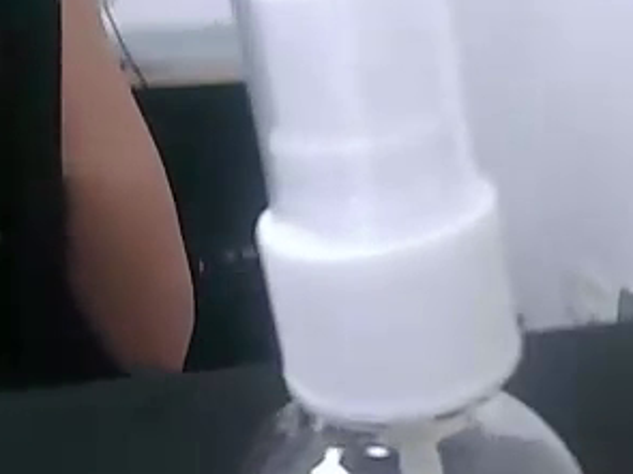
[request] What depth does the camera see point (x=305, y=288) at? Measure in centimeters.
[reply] 9.9
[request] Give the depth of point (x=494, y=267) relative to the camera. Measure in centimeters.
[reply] 10.1
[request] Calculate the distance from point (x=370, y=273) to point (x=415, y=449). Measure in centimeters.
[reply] 2.1
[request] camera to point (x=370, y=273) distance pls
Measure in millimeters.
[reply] 96
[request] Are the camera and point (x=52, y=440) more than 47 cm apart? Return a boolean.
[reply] False
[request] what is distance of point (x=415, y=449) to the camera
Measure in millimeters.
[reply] 102
